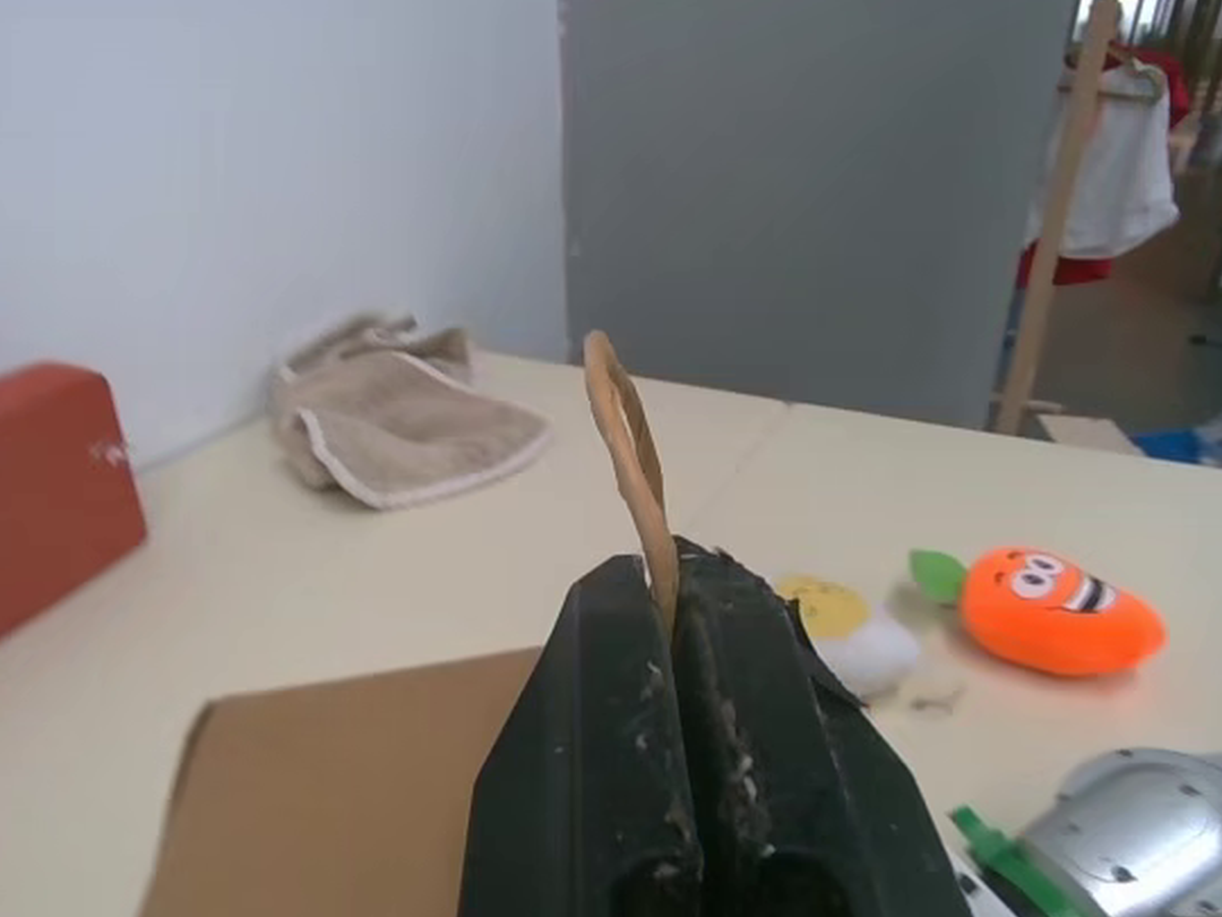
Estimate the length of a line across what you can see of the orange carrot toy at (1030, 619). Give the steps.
Actual span: about 5.3 cm
Endpoints: (1017, 661), (1052, 556)
Span in pixels = sqrt((1052 - 1017)^2 + (661 - 556)^2) = 111 px
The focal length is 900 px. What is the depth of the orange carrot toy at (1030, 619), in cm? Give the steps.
Depth = focal length * actual span / span in pixels = 900 * 5.3 / 111 = 43.0 cm
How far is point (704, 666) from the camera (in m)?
0.070
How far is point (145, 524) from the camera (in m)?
0.573
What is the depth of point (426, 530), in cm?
56.1
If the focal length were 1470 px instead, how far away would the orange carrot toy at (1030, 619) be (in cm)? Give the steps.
Depth = focal length * actual span / span in pixels = 1470 * 5.3 / 111 = 70.2 cm
